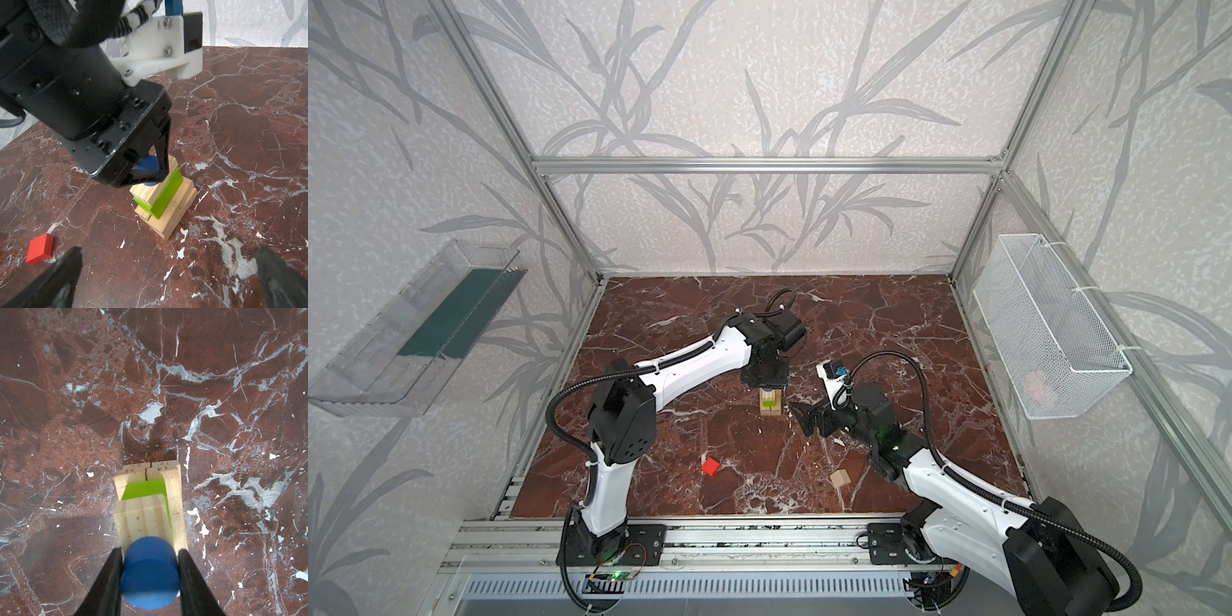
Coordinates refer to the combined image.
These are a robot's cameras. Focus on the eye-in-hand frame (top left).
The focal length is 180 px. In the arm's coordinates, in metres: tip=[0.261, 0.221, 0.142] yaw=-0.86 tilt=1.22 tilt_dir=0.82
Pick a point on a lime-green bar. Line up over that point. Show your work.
Lime-green bar: at (167, 192)
Going straight down, the gripper lands at: (200, 290)
Offset right in the image ≈ -0.023 m
Offset up in the image ≈ 0.088 m
Image right, in the arm's axes = (cos(yaw), sin(yaw)) = (cos(-0.86), sin(-0.86)) = (0.652, -0.758)
Image up, in the arm's axes = (-sin(yaw), cos(yaw)) = (0.758, 0.652)
Move = offset right × image right + offset up × image up = -0.023 × (0.652, -0.758) + 0.088 × (0.758, 0.652) = (0.052, 0.075) m
New position = tip + move = (0.261, 0.221) + (0.052, 0.075) = (0.313, 0.296) m
Length of the move = √(0.052² + 0.075²) = 0.091 m
Already lined up (within 0.02 m)? 0.091 ≥ 0.02, so no
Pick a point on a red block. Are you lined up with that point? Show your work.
Red block: at (40, 249)
Going straight down, the gripper lands at: (200, 290)
Offset right in the image ≈ -0.227 m
Offset up in the image ≈ 0.053 m
Image right, in the arm's axes = (cos(yaw), sin(yaw)) = (cos(-0.86), sin(-0.86)) = (0.652, -0.758)
Image up, in the arm's axes = (-sin(yaw), cos(yaw)) = (0.758, 0.652)
Move = offset right × image right + offset up × image up = -0.227 × (0.652, -0.758) + 0.053 × (0.758, 0.652) = (-0.108, 0.207) m
New position = tip + move = (0.261, 0.221) + (-0.108, 0.207) = (0.153, 0.428) m
Length of the move = √((-0.108)² + 0.207²) = 0.233 m
Lined up (within 0.02 m)? 0.233 ≥ 0.02, so no
